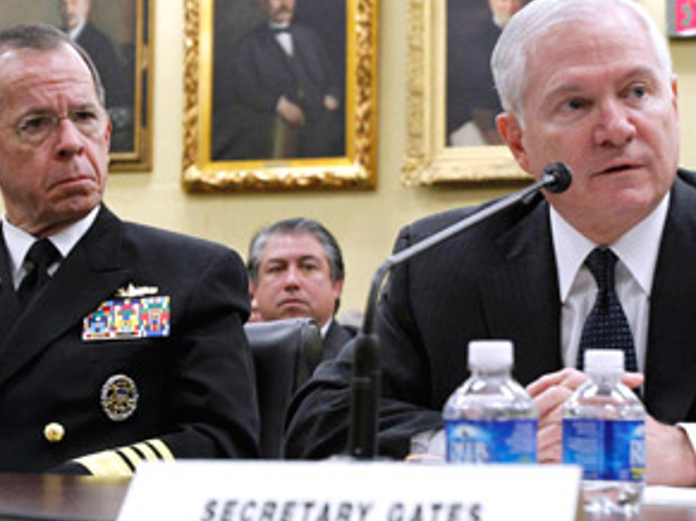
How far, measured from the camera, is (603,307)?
215cm

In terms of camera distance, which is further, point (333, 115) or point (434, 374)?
point (333, 115)

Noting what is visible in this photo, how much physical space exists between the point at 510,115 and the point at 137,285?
2.43 ft

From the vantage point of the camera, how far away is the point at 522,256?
2.23m

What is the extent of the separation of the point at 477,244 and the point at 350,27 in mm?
5327

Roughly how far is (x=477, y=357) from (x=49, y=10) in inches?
272

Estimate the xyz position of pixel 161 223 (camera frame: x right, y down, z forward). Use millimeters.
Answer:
(-975, -194, 7848)

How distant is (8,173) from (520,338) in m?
1.09

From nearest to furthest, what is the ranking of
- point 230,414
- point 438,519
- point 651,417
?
point 438,519, point 651,417, point 230,414

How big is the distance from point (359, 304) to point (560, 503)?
6346 mm

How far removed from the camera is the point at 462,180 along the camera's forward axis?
7263 millimetres

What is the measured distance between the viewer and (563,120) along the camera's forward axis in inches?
85.9

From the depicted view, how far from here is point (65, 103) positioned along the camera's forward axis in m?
2.76

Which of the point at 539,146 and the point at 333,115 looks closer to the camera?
the point at 539,146

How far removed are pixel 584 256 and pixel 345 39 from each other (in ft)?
17.9

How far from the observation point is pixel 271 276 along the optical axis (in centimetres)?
494

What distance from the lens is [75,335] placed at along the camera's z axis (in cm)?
257

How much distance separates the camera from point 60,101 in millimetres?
2758

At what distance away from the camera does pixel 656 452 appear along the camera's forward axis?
1.81 m

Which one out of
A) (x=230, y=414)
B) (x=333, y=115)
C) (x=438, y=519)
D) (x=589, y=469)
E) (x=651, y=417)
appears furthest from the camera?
(x=333, y=115)

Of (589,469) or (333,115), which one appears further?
(333,115)

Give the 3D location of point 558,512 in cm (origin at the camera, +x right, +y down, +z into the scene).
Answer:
(15, 18, 107)

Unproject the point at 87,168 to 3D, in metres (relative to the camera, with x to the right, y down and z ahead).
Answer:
(-0.48, -0.17, 2.75)
